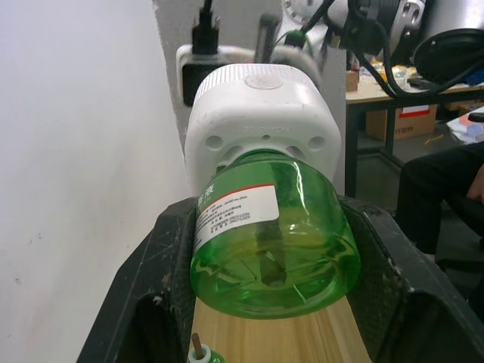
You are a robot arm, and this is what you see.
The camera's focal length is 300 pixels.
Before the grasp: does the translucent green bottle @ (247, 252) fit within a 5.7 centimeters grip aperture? yes
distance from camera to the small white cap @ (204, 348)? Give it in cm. about 27.4 centimeters
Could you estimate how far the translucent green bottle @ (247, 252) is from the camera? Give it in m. about 0.066 meters
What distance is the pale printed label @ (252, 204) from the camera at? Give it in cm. about 7.0 centimeters
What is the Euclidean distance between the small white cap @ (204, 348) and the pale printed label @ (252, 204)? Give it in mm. about 256 millimeters
